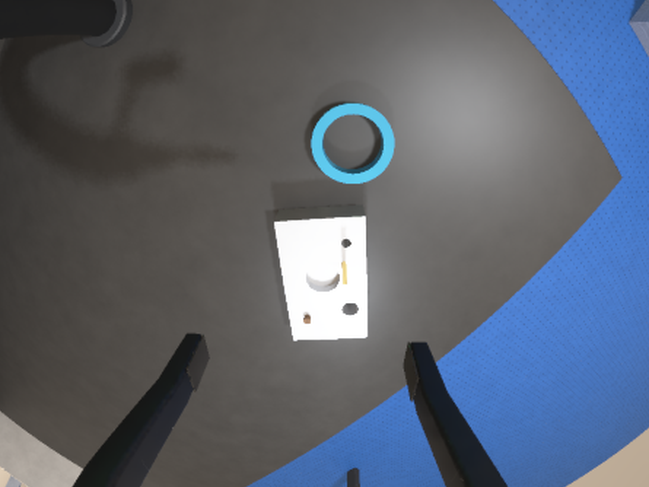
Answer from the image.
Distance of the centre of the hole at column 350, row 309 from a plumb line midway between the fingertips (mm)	212 millimetres
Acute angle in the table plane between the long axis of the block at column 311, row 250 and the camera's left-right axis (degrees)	86 deg
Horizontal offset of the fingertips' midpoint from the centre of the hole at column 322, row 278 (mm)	155 millimetres
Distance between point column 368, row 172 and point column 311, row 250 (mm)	125 millimetres
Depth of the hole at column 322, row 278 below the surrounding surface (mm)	16 millimetres
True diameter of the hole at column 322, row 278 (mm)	48 millimetres
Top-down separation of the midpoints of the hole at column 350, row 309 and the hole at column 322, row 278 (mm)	67 millimetres
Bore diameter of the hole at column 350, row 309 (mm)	26 millimetres
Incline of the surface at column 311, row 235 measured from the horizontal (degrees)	0 deg
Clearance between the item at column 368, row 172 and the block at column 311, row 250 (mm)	38 millimetres
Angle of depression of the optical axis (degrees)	64 deg
